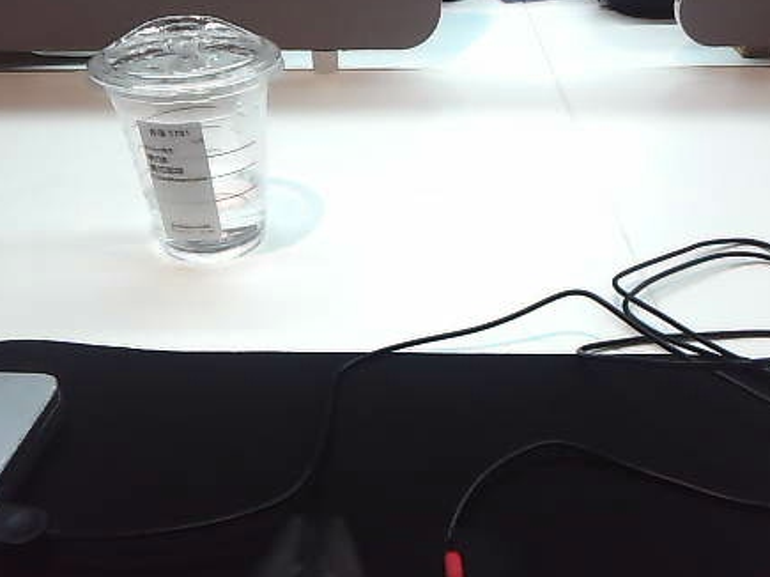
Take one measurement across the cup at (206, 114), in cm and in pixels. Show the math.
Physical size ~ 12.8 cm
Edges: (165, 18), (260, 239)
Size in the image = sqrt((260 - 165)**2 + (239 - 18)**2) = 241 px
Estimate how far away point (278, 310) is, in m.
0.403
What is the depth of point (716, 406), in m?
0.329
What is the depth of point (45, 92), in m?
0.689
